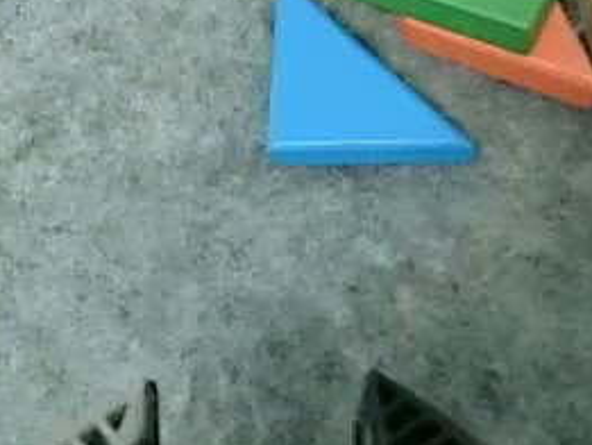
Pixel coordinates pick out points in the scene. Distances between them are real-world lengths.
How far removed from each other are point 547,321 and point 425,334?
1.8 cm

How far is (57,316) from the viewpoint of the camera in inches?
6.19

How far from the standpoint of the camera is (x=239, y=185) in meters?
0.164

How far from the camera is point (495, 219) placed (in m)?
0.158

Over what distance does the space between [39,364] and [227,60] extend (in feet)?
0.193

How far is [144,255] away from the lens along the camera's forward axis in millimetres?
160

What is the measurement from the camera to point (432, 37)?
167mm

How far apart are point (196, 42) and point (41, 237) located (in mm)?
42

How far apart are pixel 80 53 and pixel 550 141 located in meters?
0.079

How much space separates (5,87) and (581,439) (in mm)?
107

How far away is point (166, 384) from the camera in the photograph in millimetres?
152

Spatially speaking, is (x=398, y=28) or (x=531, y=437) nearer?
(x=531, y=437)

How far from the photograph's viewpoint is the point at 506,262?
155mm

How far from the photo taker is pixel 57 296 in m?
0.158

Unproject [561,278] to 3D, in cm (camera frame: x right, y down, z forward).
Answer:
(3.9, 0.8, 15.4)

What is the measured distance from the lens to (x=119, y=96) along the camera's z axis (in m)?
0.172

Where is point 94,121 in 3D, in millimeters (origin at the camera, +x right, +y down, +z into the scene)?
(-34, -17, 170)

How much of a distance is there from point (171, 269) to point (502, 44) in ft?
0.204

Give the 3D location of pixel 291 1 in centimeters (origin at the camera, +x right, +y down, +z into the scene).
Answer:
(-0.1, -3.7, 17.2)
